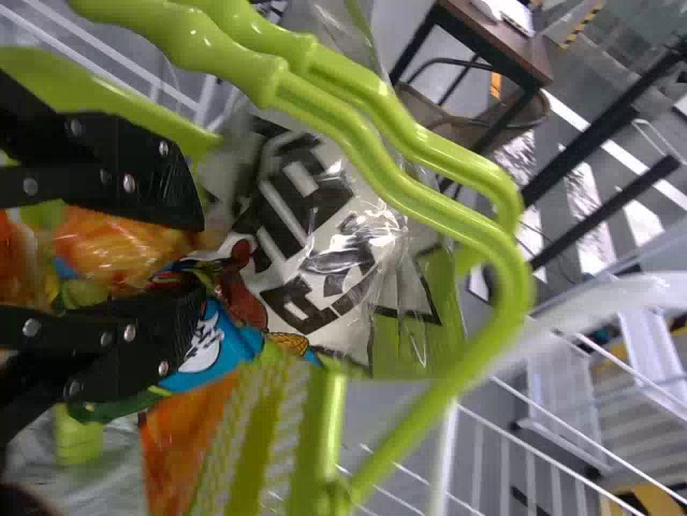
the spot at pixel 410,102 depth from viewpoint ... 1.65 m
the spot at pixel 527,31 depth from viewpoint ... 1.14 m
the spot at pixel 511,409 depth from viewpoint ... 1.64 m
